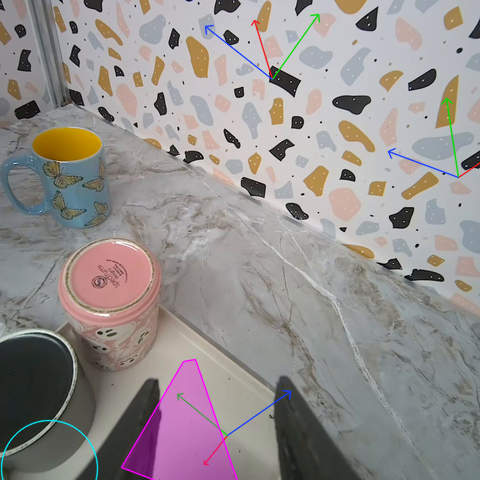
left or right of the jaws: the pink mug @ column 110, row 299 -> Left
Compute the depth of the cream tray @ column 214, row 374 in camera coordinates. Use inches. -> 12.3 inches
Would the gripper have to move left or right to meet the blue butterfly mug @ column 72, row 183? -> Left
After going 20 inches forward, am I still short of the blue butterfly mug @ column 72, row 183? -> No
